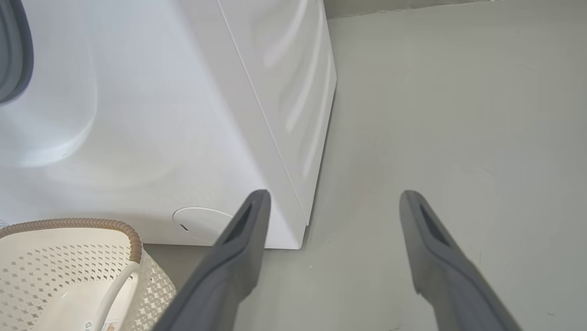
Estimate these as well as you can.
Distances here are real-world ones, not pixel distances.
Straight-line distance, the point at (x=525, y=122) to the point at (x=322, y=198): 37 centimetres.
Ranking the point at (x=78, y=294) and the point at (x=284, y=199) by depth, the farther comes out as the point at (x=78, y=294).
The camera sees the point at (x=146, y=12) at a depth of 21 centimetres.
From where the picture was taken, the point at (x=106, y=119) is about 31 centimetres away.
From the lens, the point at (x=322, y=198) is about 52 centimetres away.
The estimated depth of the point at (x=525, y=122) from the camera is 51 centimetres.
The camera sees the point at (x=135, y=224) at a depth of 48 centimetres.
